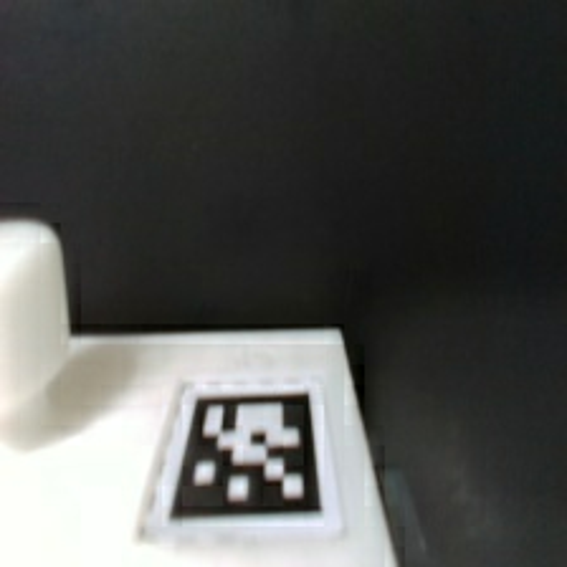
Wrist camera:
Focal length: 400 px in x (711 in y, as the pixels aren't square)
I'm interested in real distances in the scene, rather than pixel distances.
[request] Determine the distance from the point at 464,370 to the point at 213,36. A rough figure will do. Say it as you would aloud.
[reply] three inches
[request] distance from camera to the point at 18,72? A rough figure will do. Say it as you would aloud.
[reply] three inches
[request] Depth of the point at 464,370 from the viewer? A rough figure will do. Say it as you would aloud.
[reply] four inches
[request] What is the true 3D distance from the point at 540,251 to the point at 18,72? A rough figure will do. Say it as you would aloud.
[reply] five inches
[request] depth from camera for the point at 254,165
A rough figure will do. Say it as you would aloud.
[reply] three inches
